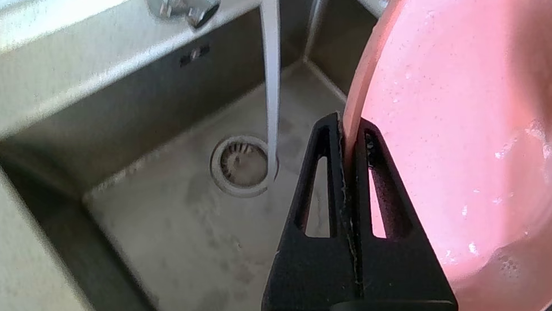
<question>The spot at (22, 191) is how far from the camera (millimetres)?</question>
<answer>Approx. 415mm.</answer>
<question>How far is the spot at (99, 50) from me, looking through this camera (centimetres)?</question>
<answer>Approx. 46.6cm.</answer>
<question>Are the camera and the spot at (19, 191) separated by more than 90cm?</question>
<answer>No.</answer>
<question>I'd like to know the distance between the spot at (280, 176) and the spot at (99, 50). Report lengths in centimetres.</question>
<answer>Approx. 33.4cm.</answer>
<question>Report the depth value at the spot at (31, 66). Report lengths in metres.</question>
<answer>Approx. 0.448m.</answer>
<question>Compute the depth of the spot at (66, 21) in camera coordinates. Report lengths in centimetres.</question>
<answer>Approx. 47.0cm.</answer>
